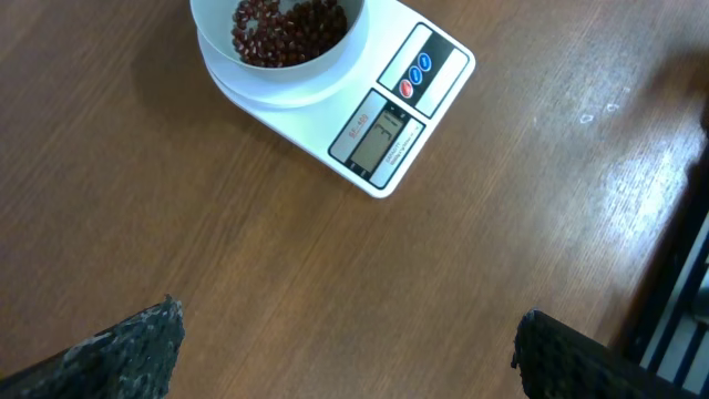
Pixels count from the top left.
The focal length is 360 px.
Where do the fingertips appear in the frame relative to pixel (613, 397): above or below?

Above

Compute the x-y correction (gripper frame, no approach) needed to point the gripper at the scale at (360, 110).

Right 0.5 cm, up 0.8 cm

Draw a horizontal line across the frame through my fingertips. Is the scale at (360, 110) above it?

Yes

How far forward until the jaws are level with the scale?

Approximately 22.8 cm

